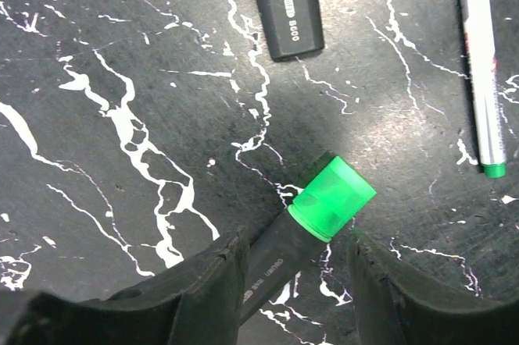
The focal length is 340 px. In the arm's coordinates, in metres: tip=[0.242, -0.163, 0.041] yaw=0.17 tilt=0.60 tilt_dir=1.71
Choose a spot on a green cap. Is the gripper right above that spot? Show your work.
Green cap: at (332, 195)
Going straight down, the gripper lands at: (296, 221)
Error right in the image ≈ 0.017 m
Error up in the image ≈ 0.013 m
Image right, in the arm's axes = (cos(yaw), sin(yaw)) = (cos(0.17), sin(0.17)) = (0.986, 0.169)
Image up, in the arm's axes = (-sin(yaw), cos(yaw)) = (-0.169, 0.986)
Move = error right · image right + error up · image up = 0.017 · (0.986, 0.169) + 0.013 · (-0.169, 0.986) = (0.015, 0.016) m
Target = tip + move = (0.242, -0.163) + (0.015, 0.016) = (0.257, -0.147) m
Distance to move = √(0.015² + 0.016²) = 0.022 m
Lined up (within 0.02 m)? 0.022 ≥ 0.02, so no
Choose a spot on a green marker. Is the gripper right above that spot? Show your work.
Green marker: at (277, 254)
Going straight down, the gripper lands at: (296, 221)
Error right in the image ≈ -0.008 m
Error up in the image ≈ -0.019 m
Image right, in the arm's axes = (cos(yaw), sin(yaw)) = (cos(0.17), sin(0.17)) = (0.986, 0.169)
Image up, in the arm's axes = (-sin(yaw), cos(yaw)) = (-0.169, 0.986)
Move = error right · image right + error up · image up = -0.008 · (0.986, 0.169) + (-0.019) · (-0.169, 0.986) = (-0.005, -0.020) m
Target = tip + move = (0.242, -0.163) + (-0.005, -0.020) = (0.237, -0.183) m
Distance to move = √((-0.005)² + (-0.020)²) = 0.021 m
Lined up (within 0.02 m)? 0.021 ≥ 0.02, so no
